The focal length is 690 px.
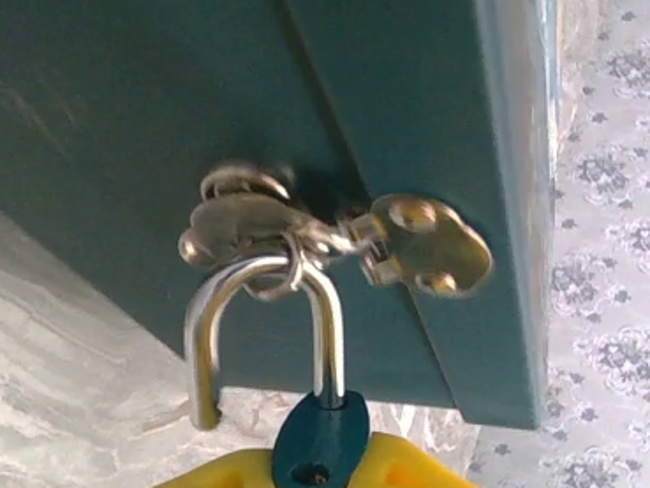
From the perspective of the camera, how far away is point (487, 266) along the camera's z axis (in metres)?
0.079

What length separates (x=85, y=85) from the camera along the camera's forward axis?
0.248 ft

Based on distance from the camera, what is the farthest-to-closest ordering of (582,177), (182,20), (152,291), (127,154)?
(582,177)
(152,291)
(127,154)
(182,20)

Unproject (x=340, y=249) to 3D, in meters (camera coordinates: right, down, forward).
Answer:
(0.002, 0.001, 0.083)

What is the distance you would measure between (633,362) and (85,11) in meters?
0.677

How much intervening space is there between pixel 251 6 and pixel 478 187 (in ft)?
0.098

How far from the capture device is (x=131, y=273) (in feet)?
0.407

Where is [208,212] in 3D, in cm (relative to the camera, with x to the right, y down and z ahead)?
(-1.4, -0.4, 8.3)

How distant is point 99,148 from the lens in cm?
8.7

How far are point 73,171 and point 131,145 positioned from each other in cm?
1.6

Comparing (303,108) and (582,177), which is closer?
(303,108)

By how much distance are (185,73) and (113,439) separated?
144 millimetres

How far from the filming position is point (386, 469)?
0.271 feet

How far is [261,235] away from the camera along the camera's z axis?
8.4 cm

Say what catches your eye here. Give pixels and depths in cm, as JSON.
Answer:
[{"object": "hasp", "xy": [332, 231], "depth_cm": 8.1}, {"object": "padlock", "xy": [319, 443], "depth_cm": 8.5}]

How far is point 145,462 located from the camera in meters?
0.203

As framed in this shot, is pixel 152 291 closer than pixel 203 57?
No

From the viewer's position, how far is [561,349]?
68.0cm
